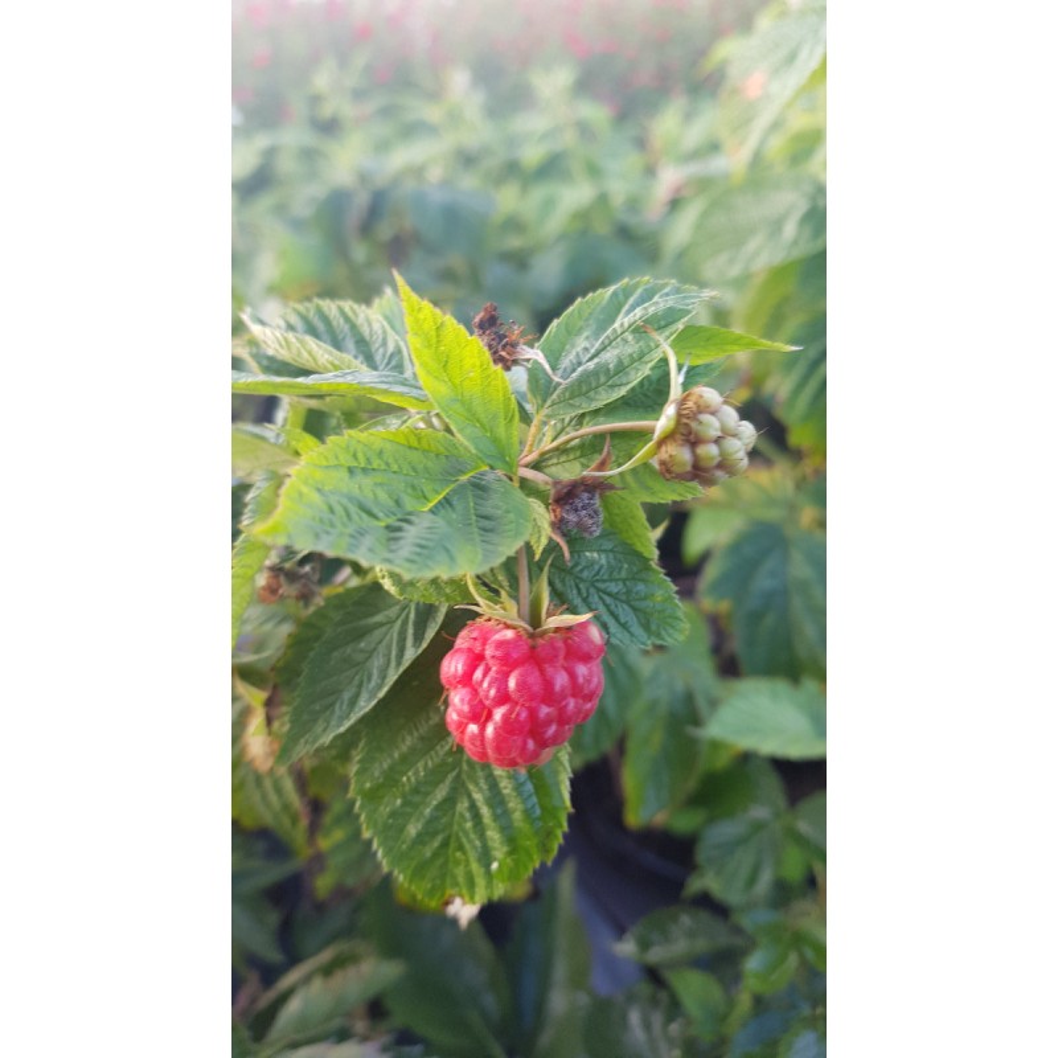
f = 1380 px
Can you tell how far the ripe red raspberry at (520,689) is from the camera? ~17.8 cm
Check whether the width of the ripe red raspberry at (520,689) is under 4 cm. Yes
